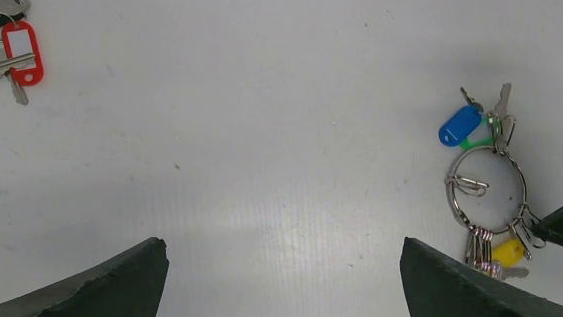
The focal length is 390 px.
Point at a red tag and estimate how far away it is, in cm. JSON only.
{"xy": [18, 35], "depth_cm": 28.4}
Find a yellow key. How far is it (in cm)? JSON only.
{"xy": [509, 252], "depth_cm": 36.0}
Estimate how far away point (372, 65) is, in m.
0.349
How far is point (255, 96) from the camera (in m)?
0.323
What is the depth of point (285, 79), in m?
0.330
